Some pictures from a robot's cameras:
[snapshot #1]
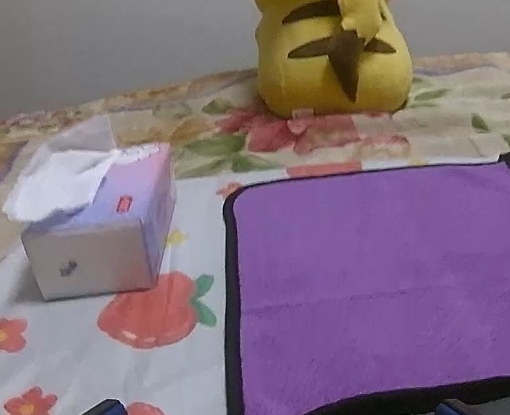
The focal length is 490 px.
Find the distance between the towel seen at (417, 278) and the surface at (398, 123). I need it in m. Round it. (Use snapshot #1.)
0.39 m
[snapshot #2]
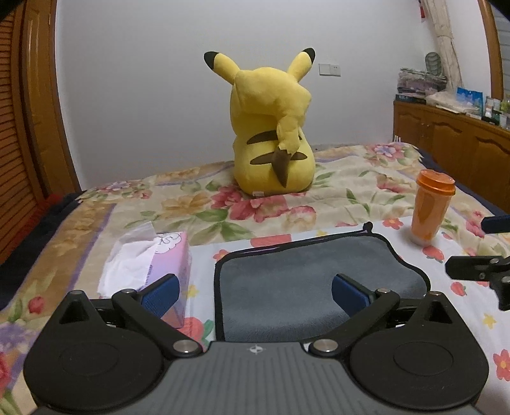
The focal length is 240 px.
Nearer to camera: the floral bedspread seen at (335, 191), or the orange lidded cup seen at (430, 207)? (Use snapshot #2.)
The orange lidded cup
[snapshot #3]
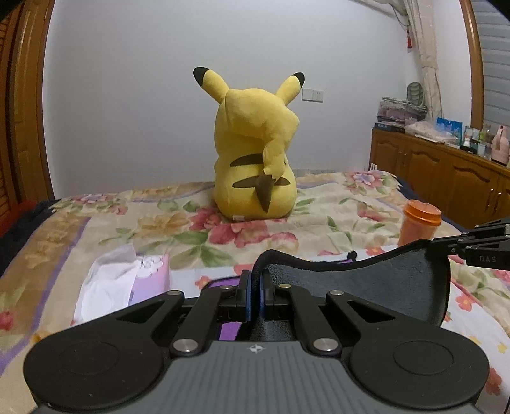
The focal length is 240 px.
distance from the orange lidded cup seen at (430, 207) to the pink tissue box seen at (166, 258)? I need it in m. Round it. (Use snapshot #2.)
0.45 m
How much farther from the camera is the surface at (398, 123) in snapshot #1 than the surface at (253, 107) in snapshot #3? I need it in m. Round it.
0.12 m
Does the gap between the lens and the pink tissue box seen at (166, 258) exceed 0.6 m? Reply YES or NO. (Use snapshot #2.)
NO
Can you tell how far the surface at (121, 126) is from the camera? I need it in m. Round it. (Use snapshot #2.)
1.38 m
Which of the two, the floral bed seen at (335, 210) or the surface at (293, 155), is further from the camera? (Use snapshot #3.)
The surface at (293, 155)
